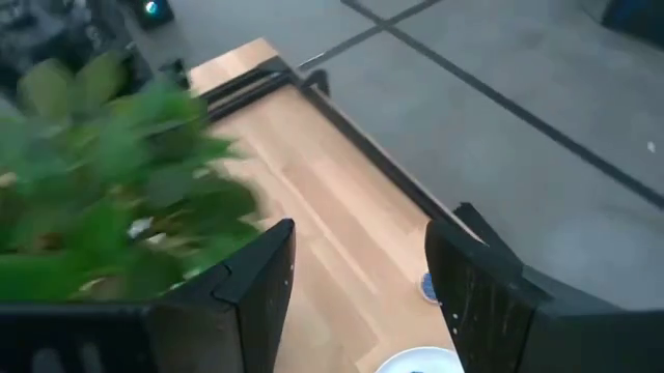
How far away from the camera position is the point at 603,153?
1615 millimetres

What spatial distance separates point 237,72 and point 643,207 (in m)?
1.756

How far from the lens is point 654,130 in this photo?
1671 millimetres

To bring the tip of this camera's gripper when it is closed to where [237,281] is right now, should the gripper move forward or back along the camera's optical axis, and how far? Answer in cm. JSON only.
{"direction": "back", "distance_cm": 4.2}

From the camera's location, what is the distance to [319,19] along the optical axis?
240.5 centimetres

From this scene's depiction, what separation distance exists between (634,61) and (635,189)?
94.5cm

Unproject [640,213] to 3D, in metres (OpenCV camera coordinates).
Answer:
(1.334, 0.124, 1.437)

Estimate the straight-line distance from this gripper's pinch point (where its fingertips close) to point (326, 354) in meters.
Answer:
0.425

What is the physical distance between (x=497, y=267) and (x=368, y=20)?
2.595m

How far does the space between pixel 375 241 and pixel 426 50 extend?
75.66 inches

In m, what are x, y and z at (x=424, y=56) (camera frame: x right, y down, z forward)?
(0.585, -0.809, 2.101)

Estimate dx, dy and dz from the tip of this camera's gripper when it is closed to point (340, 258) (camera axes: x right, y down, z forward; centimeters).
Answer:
(0.5, 10.0, 43.7)

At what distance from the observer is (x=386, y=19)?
7.729ft

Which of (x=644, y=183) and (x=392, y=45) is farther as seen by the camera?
(x=392, y=45)

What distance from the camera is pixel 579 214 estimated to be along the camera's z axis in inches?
57.07

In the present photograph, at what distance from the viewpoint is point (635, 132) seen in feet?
5.482

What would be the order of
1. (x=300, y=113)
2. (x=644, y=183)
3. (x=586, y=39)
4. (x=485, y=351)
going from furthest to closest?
(x=586, y=39) > (x=644, y=183) > (x=300, y=113) > (x=485, y=351)

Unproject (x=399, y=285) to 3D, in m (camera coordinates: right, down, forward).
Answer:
(0.105, 0.154, 0.517)

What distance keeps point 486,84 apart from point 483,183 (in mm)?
700

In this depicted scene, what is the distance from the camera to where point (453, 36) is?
86.10 inches

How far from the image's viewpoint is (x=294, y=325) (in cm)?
49.6

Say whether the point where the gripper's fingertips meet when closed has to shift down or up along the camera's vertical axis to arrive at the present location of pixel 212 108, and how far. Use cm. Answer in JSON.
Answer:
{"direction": "up", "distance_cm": 18.7}

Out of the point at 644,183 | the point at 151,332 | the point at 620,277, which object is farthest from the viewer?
the point at 644,183

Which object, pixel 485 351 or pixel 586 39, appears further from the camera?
pixel 586 39

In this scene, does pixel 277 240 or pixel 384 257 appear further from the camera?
pixel 384 257

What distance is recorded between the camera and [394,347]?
1.544 ft
